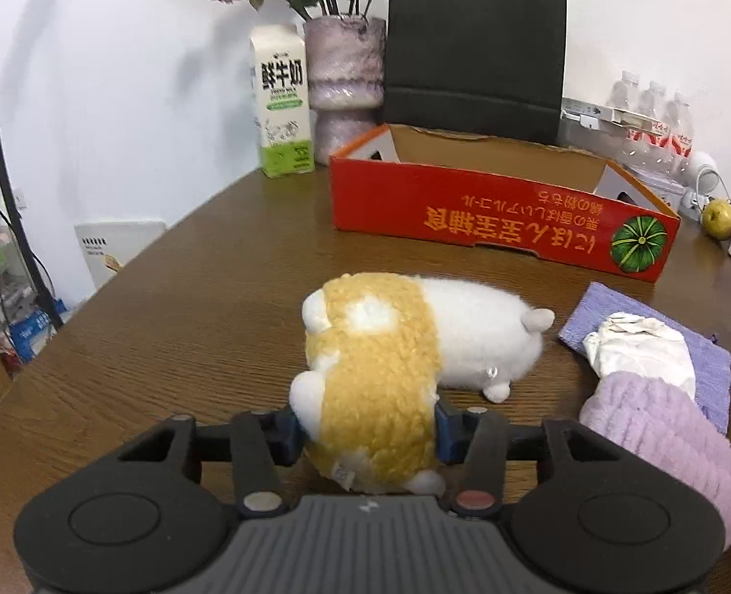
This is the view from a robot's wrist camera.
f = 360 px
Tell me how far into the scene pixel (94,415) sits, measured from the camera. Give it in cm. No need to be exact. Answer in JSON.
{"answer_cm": 16}
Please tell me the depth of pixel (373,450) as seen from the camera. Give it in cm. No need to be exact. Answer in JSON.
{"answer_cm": 11}
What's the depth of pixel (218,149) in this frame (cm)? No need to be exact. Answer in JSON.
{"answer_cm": 66}
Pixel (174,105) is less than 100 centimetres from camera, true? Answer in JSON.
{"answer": true}
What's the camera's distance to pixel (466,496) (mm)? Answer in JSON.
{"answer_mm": 60}
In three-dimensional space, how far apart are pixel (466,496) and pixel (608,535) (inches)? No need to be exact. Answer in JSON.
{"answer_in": 1}
